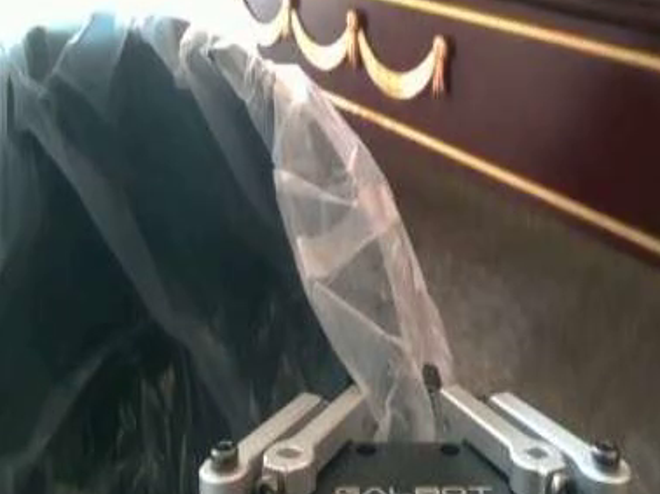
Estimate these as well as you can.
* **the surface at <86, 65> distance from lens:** 7.9 inches
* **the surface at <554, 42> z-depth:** 15.5 inches
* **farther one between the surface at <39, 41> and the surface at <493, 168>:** the surface at <493, 168>
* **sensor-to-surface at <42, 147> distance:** 7.7 inches
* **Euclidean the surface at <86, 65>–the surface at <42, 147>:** 1.0 inches
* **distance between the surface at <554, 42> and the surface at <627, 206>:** 4.0 inches
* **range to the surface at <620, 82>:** 14.5 inches
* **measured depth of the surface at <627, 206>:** 15.6 inches
